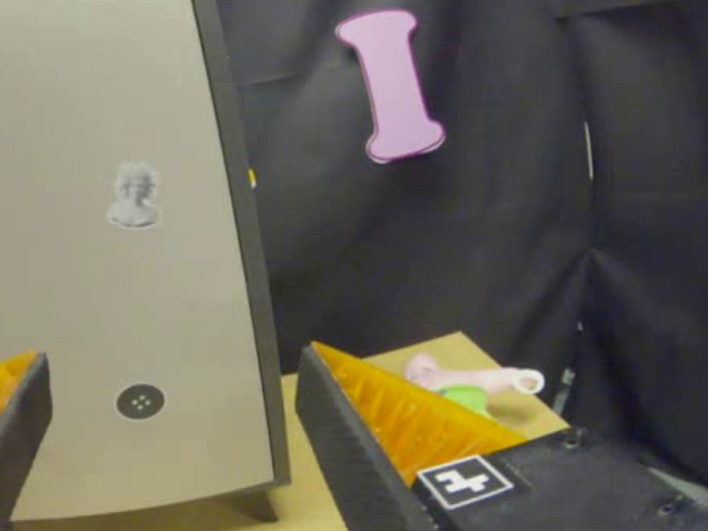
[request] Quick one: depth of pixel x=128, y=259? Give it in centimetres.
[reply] 30.8 centimetres or so.
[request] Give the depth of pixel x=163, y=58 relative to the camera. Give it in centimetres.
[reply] The camera is 27.0 centimetres from pixel x=163, y=58.
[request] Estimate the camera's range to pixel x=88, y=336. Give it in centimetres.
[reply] Somewhere near 31.7 centimetres.
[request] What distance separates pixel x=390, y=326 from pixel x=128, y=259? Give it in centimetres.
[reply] It comes to 73.9 centimetres.
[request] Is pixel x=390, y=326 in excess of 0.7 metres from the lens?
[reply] Yes.
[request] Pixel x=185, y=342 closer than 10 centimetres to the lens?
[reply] No.
